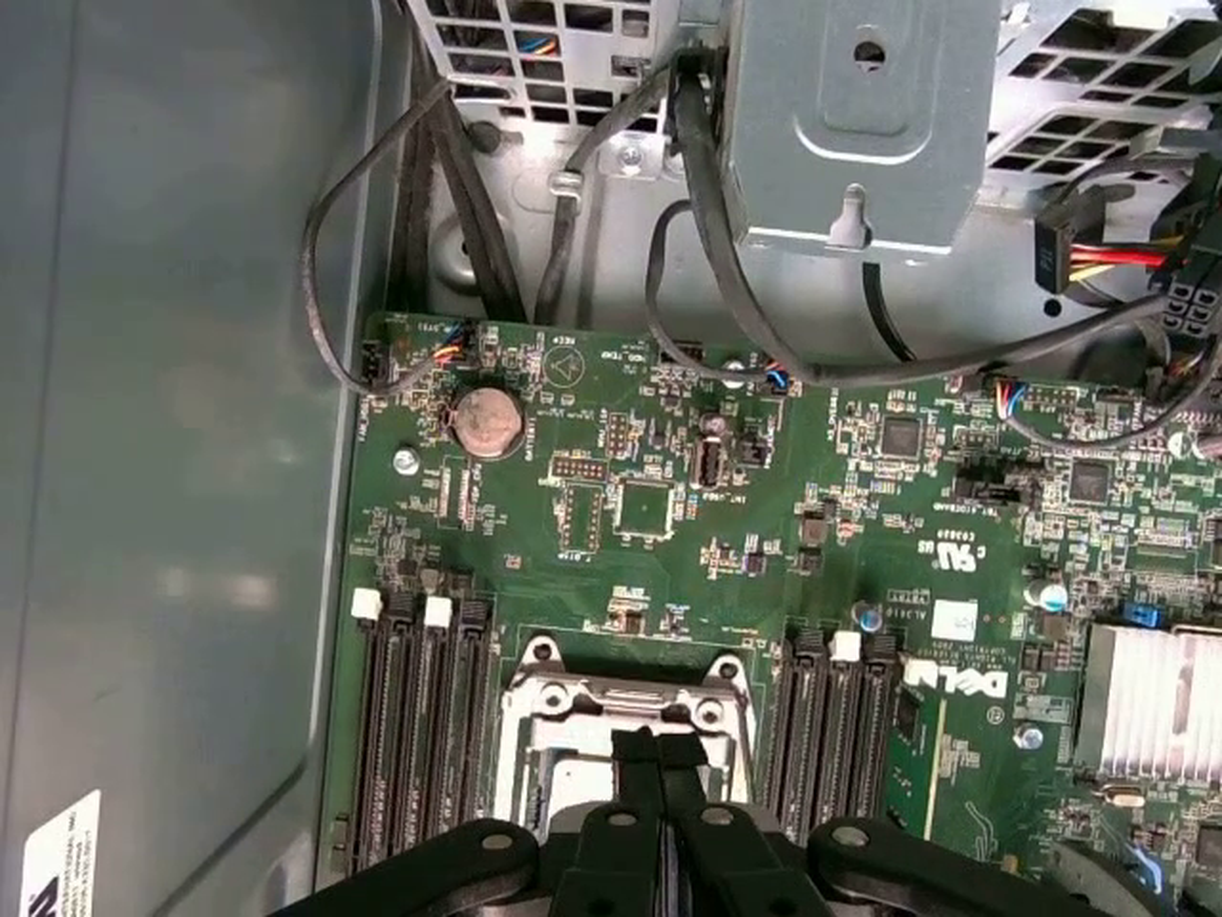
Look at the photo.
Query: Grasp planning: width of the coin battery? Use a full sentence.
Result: In reality, the coin battery is 0.020 metres wide.
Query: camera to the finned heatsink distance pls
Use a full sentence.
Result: The range from the camera to the finned heatsink is 0.215 metres.
